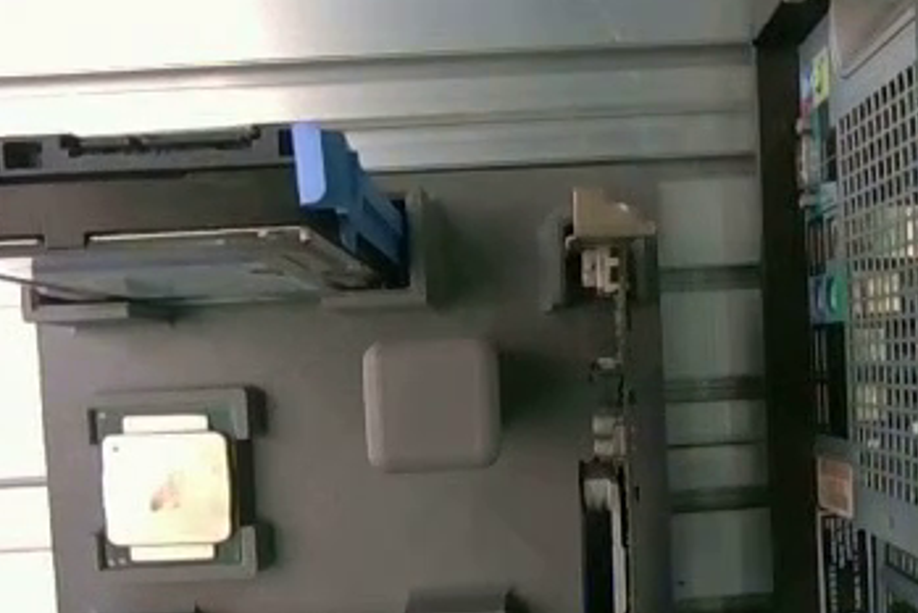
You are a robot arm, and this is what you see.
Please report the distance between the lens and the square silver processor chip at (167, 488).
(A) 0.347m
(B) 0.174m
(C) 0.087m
A
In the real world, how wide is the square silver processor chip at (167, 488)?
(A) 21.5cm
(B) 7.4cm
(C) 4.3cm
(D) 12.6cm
C
